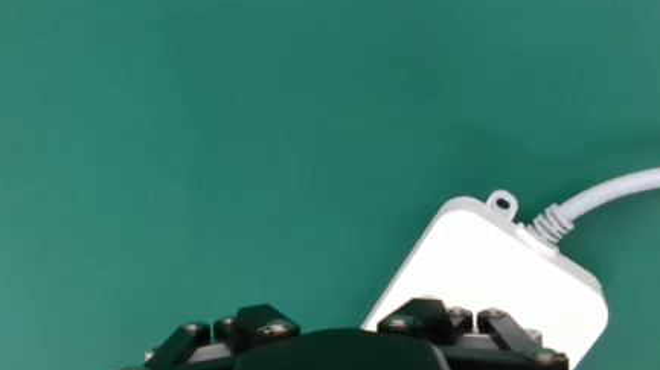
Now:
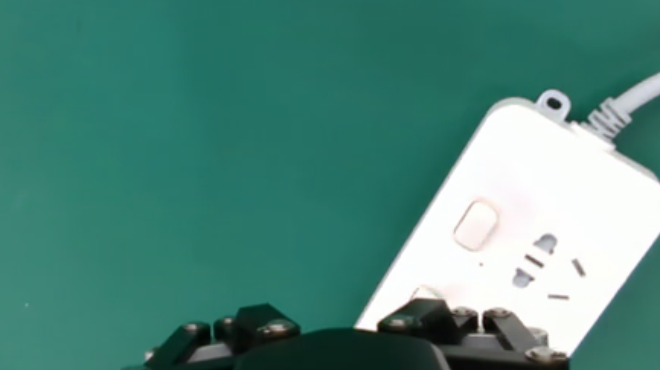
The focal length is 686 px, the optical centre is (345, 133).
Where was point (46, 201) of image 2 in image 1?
[10, 268]
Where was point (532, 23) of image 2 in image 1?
[484, 125]
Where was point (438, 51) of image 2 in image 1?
[395, 145]
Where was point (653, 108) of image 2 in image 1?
[595, 215]
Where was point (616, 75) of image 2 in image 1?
[563, 179]
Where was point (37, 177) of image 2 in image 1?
[2, 244]
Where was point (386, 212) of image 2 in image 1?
[341, 297]
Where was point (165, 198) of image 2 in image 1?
[127, 271]
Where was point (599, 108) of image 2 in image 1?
[544, 214]
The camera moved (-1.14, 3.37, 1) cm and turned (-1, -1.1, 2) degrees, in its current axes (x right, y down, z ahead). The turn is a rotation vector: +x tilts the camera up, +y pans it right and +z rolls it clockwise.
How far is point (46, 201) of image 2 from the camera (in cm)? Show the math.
Same point in image 1: (10, 268)
Lens distortion: small
Corrected for the turn = (10, 268) rotated by (1, 1.1, -2) degrees = (32, 266)
Disparity in y = 266 - 201 = 65 px
Pixels from centre = 266 - 133 = 133 px
Depth = (focal length * move down - pixels from centre * move ahead) / disparity = (686 * 3.37 - 133 * 1) / 65 = (2311.82 - 133) / 65 = 2178.82 / 65 = 33.5 cm
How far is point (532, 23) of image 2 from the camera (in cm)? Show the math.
Same point in image 1: (484, 125)
Lens distortion: small
Corrected for the turn = (484, 125) rotated by (1, 1.1, -2) degrees = (497, 108)
Disparity in y = 108 - 23 = 85 px
Pixels from centre = 108 - 133 = -25 px
Depth = (focal length * move down - pixels from centre * move ahead) / disparity = (686 * 3.37 - (-25) * 1) / 85 = (2311.82 - (-25)) / 85 = 2336.82 / 85 = 27.5 cm
